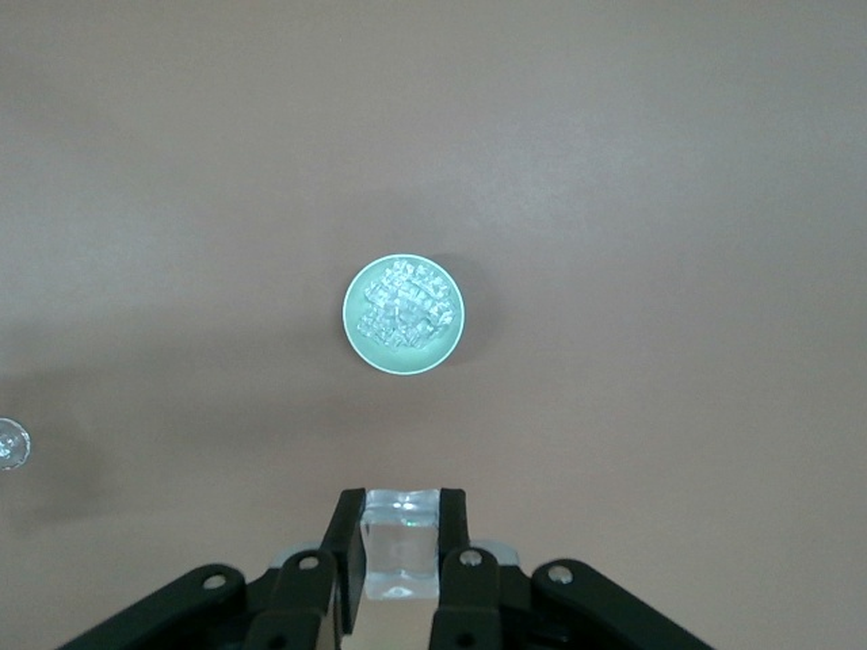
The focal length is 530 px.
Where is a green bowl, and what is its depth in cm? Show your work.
Pixel: (389, 359)
Endpoints: (343, 314), (463, 314)
Size in the image = 463 - 343 = 120 px
Real size ≈ 13.5 cm
Depth = focal length × real size / size in the image = 530 × 13.5 / 120 = 59.6 cm
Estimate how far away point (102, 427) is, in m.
0.670
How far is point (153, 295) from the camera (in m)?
0.639
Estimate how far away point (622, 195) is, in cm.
59.9
